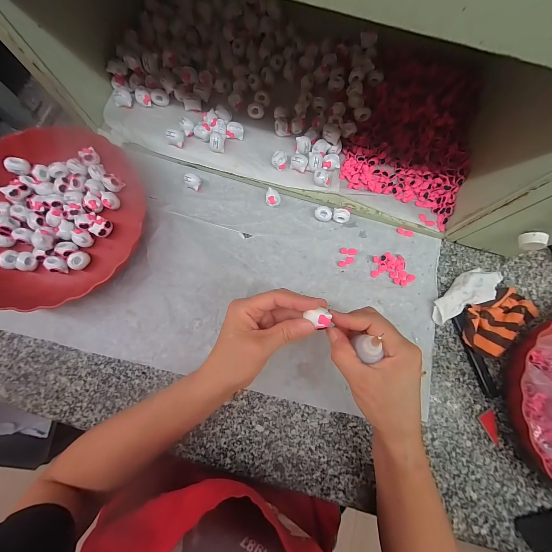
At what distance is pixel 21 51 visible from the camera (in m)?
0.260

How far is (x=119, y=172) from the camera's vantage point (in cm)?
36.6

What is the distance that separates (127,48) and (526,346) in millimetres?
684

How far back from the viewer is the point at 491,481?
0.308 metres

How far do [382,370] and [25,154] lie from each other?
0.536 meters

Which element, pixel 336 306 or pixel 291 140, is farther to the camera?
pixel 291 140

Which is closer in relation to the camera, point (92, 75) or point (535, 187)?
point (535, 187)

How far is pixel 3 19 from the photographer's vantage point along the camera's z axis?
23.9 centimetres

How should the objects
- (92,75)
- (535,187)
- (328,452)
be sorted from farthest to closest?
(92,75), (328,452), (535,187)

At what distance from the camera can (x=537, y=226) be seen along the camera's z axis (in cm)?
29.0

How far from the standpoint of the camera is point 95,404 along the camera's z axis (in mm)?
306

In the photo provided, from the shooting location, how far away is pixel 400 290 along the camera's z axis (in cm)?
35.4

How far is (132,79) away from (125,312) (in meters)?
0.353

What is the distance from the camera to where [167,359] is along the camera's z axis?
1.053 feet

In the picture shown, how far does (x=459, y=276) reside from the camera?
355 mm

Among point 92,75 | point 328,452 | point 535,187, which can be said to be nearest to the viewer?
point 535,187

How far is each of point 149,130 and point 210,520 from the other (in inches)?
18.47

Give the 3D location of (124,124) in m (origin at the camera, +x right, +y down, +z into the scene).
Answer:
(-0.227, -0.228, 0.363)

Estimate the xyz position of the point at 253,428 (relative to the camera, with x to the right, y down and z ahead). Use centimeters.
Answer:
(-2.9, 19.5, 30.8)

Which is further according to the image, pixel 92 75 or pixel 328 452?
pixel 92 75

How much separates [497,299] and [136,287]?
497 millimetres

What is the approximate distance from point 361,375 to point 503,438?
0.290 metres

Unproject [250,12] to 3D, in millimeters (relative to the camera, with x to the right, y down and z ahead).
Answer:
(-41, -421, 385)
